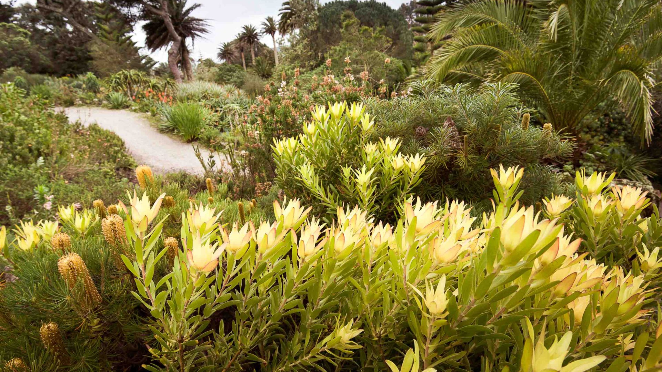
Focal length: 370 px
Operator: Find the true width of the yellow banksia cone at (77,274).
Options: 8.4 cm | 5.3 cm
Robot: 5.3 cm
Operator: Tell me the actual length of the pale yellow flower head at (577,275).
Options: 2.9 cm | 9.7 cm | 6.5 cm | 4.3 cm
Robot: 9.7 cm
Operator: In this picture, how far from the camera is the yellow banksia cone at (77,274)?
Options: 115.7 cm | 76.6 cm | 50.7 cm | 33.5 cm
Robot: 76.6 cm
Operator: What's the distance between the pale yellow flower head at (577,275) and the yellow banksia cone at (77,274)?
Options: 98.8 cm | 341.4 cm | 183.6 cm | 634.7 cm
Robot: 98.8 cm
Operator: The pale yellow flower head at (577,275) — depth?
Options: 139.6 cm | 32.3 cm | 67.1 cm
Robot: 67.1 cm
